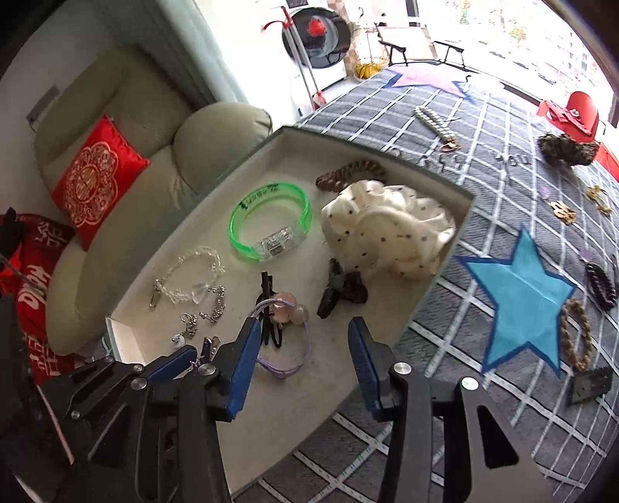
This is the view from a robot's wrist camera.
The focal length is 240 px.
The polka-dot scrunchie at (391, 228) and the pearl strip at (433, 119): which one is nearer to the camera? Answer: the polka-dot scrunchie
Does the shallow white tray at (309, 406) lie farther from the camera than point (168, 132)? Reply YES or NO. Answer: NO
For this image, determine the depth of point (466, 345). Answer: about 12.5 cm
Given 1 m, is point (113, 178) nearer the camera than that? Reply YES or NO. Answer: YES
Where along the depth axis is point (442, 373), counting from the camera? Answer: about 12.3 cm
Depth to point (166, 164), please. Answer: about 56.0 cm
